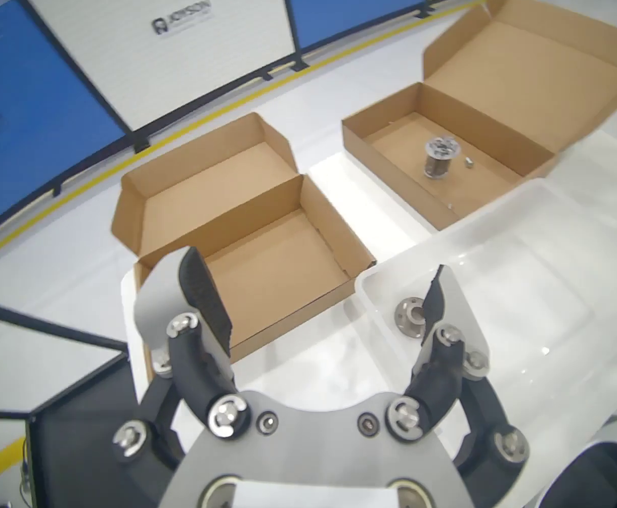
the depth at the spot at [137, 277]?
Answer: 14.2 inches
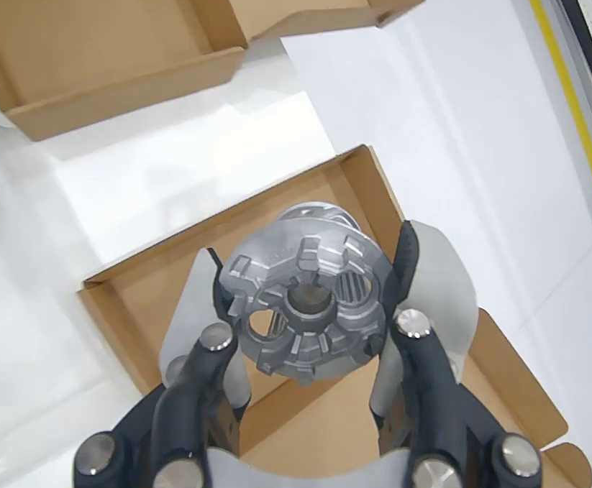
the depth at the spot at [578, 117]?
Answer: 59.3 inches
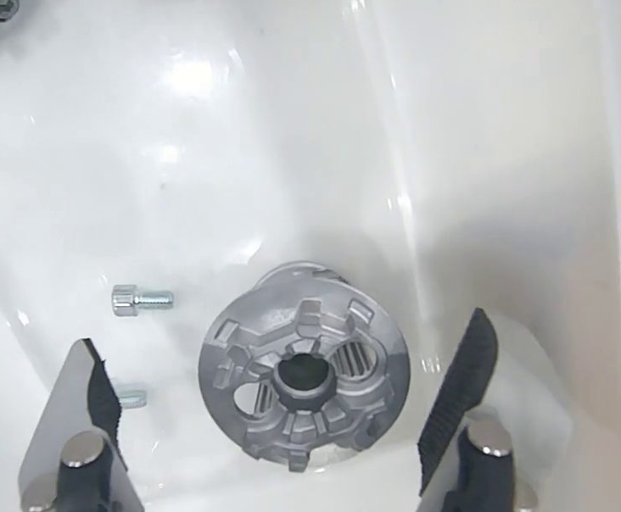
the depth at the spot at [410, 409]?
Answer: 6.8 inches
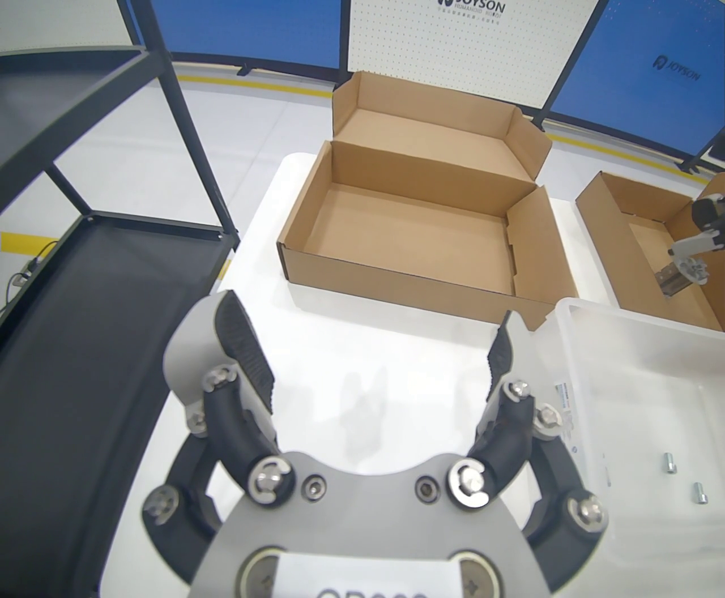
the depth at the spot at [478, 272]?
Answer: 14.6 inches
